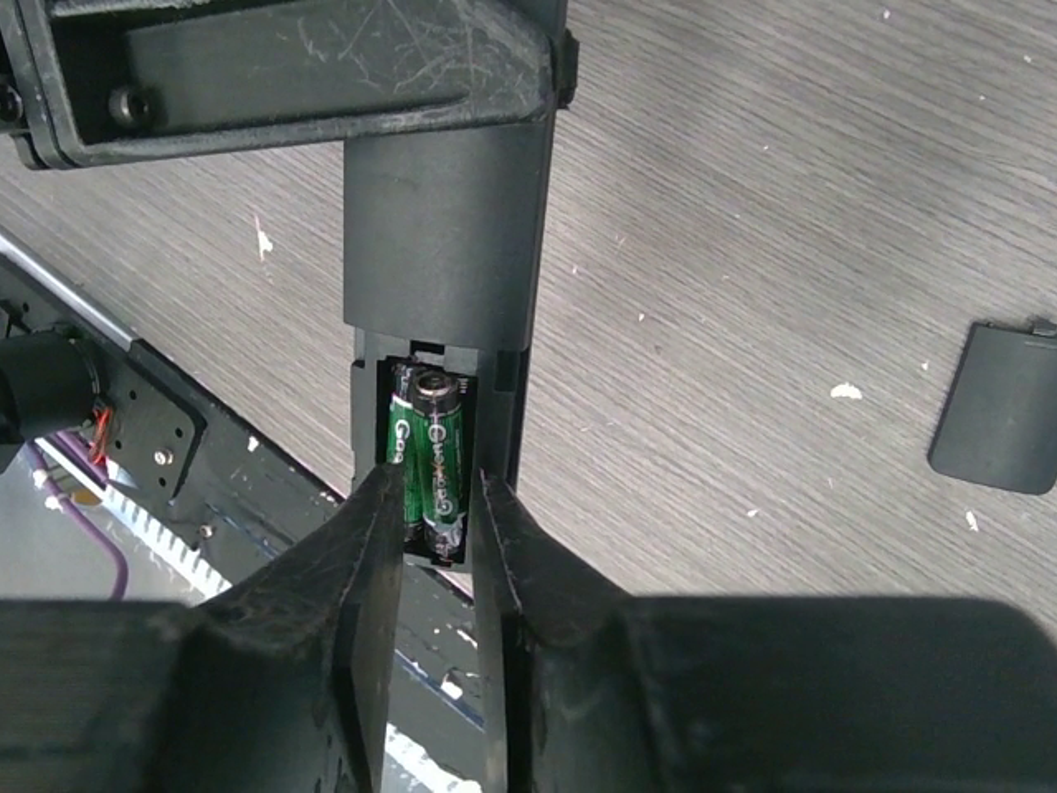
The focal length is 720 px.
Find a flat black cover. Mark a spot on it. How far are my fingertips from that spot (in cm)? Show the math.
Where the fingertips would meet: at (435, 480), depth ≈ 14.9 cm
Flat black cover: at (1018, 407), depth ≈ 24.6 cm
Ahead = object depth - fingertip depth = 24.6 - 14.9 = 9.7 cm
Right of the fingertips ≈ 20.1 cm
Down from the fingertips ≈ -1.4 cm
Distance = √(ahead² + right² + down²) = √(9.7² + 20.1² + (-1.4)²) = 22.4 cm
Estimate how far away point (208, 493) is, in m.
0.437
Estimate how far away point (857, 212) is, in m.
0.255
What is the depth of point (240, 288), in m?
0.388
